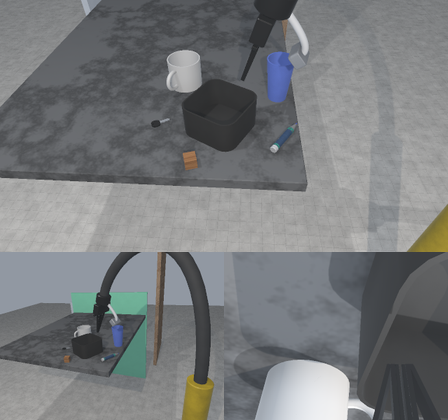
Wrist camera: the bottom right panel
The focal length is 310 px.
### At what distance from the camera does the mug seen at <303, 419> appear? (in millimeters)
262 mm

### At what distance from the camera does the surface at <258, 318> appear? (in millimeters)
257 mm

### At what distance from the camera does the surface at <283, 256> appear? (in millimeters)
206 mm

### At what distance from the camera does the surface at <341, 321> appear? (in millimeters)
251 mm

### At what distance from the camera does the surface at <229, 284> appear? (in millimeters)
231 mm

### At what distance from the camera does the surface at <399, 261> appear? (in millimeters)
127 mm

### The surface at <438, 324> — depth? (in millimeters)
238 mm

